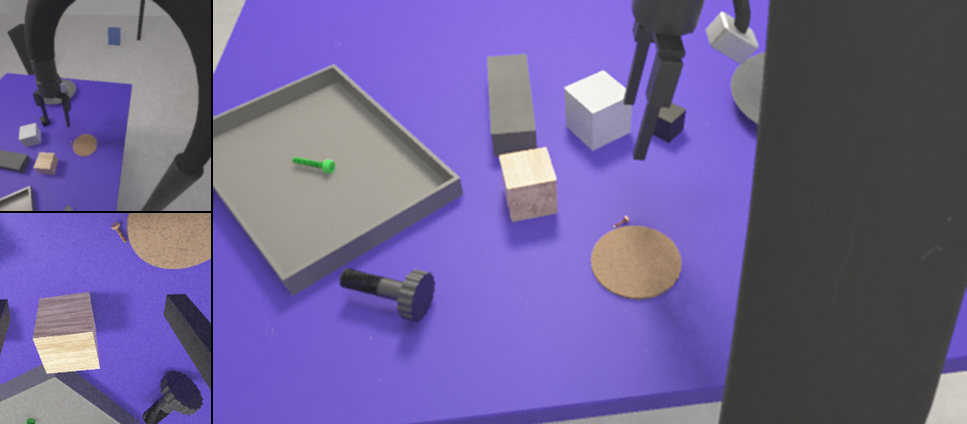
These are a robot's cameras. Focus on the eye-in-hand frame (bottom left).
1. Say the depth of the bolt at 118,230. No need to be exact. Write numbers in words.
eight inches
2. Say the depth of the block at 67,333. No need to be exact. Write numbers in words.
eight inches
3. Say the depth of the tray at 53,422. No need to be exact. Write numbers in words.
seventeen inches
